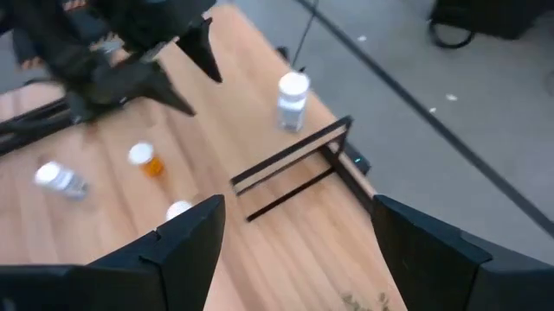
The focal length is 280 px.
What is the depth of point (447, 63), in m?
1.874
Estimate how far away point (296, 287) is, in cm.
47.5
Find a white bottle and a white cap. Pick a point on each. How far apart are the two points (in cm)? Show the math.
White bottle: pixel (295, 81), depth ≈ 38.6 cm
White cap: pixel (141, 152), depth ≈ 52.6 cm
Offset in the image plane ≈ 29.4 cm
Depth offset = 52.6 − 38.6 = 14.0 cm
Total distance = √(offset in the image plane² + depth offset²) = √(29.4² + 14.0²) = 32.6 cm
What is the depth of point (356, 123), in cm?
165.4
